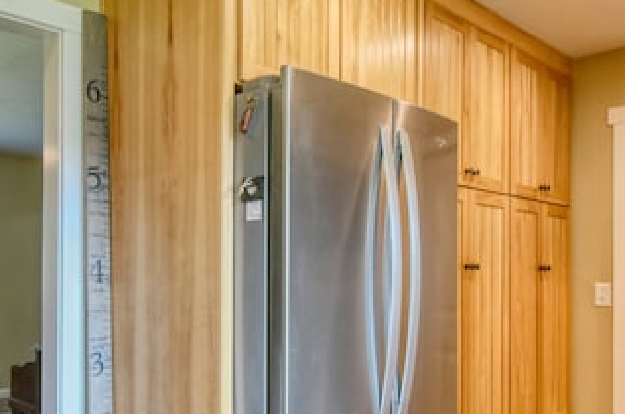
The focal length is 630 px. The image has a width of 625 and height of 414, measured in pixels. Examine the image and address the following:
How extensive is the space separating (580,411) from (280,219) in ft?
8.67

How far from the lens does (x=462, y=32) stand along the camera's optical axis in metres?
2.85

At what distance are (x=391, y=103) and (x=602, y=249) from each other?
214 centimetres

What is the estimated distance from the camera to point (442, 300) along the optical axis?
207 centimetres

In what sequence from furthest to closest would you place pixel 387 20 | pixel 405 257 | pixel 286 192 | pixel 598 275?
pixel 598 275 → pixel 387 20 → pixel 405 257 → pixel 286 192

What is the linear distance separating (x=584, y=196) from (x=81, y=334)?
2796 mm

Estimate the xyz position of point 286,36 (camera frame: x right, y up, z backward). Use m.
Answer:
(-0.08, 0.49, -1.90)

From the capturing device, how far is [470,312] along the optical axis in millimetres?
2713

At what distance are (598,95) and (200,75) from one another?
103 inches

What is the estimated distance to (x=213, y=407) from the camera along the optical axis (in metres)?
1.63

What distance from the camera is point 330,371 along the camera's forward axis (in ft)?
5.38

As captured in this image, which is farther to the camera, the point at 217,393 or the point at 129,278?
the point at 129,278

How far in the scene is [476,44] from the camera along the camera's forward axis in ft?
9.62

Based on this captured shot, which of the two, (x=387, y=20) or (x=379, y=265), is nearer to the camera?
(x=379, y=265)

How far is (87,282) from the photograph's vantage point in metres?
1.96

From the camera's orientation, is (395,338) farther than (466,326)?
No

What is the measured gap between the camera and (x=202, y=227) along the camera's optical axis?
1.72 meters

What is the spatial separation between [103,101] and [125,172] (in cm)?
26

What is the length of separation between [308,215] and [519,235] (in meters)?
1.80

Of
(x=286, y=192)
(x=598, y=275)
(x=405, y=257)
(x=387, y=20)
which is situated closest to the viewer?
(x=286, y=192)

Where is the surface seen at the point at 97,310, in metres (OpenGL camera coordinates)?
(-0.71, -0.34, -1.96)

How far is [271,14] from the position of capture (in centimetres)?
185

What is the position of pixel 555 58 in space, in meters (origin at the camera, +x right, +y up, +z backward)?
(1.23, 0.75, -3.55)
